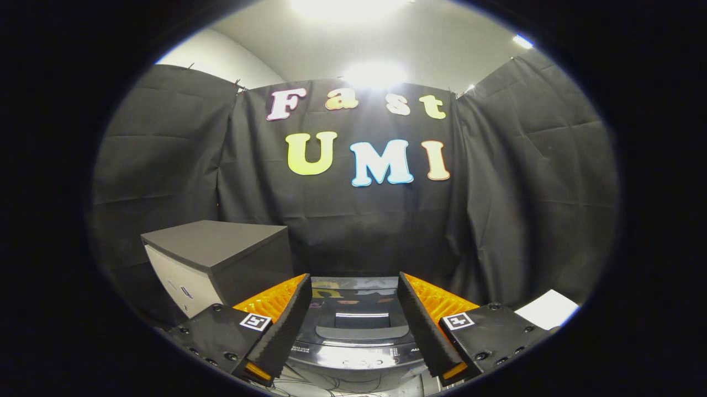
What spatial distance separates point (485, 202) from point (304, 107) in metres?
1.352

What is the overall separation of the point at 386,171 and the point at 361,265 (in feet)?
2.159

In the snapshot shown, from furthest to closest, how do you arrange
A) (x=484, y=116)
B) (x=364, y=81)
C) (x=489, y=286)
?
(x=364, y=81)
(x=484, y=116)
(x=489, y=286)

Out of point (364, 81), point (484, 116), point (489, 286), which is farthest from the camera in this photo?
point (364, 81)

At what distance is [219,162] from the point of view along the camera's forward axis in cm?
88.4

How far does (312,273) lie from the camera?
1048 mm

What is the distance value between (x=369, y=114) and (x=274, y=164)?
0.707 m

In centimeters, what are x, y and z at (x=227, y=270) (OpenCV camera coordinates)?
(-22.2, 12.5, 22.9)

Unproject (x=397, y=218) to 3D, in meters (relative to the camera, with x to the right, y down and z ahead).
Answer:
(0.223, 0.078, 1.024)

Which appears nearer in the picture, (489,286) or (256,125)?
(489,286)

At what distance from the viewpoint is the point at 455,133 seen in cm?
106.3

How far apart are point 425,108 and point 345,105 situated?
57.4cm

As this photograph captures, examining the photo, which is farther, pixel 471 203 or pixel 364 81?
pixel 364 81

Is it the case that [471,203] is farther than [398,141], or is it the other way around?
[398,141]

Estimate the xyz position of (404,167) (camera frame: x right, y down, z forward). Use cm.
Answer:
(26.7, -25.9, 101.9)

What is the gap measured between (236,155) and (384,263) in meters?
1.224

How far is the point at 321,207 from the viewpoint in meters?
1.033

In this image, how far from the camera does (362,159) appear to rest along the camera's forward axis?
103.4 centimetres

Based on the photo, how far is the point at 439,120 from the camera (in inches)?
42.24

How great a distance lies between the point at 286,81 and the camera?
2.056 meters

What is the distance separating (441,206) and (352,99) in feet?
3.355

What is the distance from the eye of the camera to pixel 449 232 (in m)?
1.080

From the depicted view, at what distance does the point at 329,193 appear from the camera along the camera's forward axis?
1038 mm
